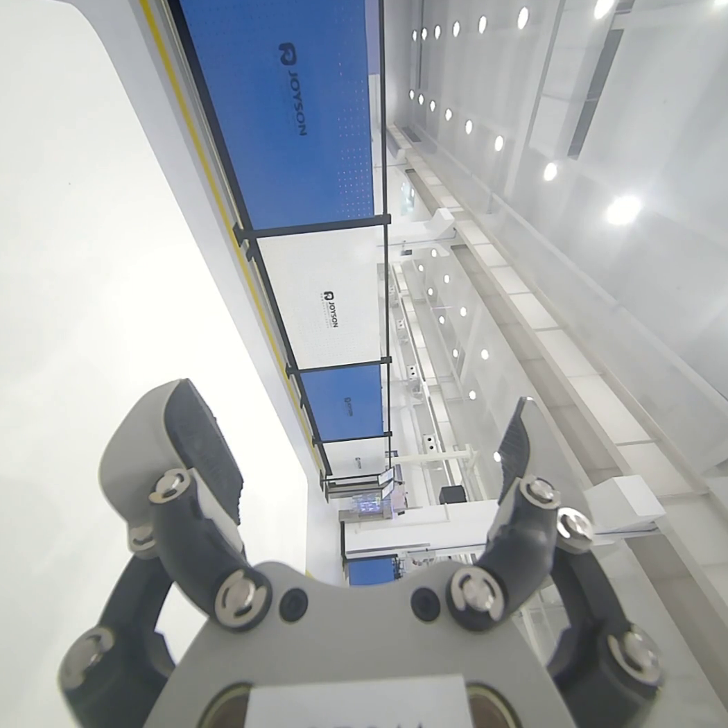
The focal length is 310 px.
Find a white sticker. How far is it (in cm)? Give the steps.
Position in the image: (412, 701)
Edges: (249, 701), (467, 701)
Size in pixels = 467 - 249 = 218 px
True size ≈ 3.3 cm
Distance = focal length · true size / size in pixels = 310 · 3.3 / 218 = 4.7 cm
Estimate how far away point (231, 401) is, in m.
0.503
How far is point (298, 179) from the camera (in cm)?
197.9
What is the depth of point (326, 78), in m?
1.647
